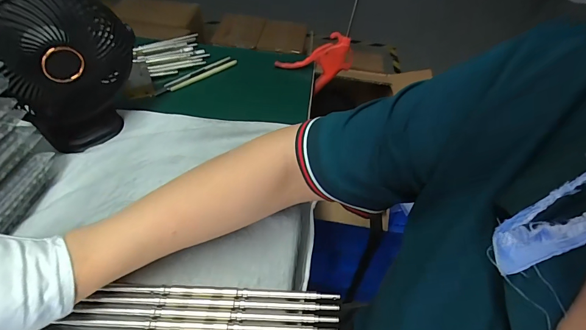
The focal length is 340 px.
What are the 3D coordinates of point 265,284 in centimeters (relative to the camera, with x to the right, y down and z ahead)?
(-2.6, 11.3, 32.4)

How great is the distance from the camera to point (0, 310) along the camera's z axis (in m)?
0.231

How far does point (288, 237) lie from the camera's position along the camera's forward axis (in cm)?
35.9

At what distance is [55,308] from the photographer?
10.02 inches

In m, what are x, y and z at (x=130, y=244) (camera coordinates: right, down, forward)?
(-0.135, 0.066, 0.283)

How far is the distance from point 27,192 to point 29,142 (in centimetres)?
5.7

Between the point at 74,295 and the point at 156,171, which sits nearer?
the point at 74,295

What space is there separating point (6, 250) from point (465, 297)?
1.052 feet

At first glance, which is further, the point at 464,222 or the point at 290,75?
the point at 290,75

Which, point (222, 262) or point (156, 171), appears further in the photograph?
point (156, 171)

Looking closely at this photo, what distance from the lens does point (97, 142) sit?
443 millimetres

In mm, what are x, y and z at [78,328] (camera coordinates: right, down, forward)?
(-181, 138, 288)

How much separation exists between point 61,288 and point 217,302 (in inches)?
4.72

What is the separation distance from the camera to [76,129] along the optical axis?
0.424 metres

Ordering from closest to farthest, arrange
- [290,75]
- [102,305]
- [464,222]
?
[464,222], [102,305], [290,75]

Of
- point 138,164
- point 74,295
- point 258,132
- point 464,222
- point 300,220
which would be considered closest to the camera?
point 464,222

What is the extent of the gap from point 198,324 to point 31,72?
0.322m

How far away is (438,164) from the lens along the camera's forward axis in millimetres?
233

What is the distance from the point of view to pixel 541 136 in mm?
185

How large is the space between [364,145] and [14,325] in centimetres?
28.0

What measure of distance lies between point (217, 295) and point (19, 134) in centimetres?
25.1

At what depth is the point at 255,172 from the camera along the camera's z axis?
290 mm

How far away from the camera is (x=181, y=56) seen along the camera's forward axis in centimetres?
58.5
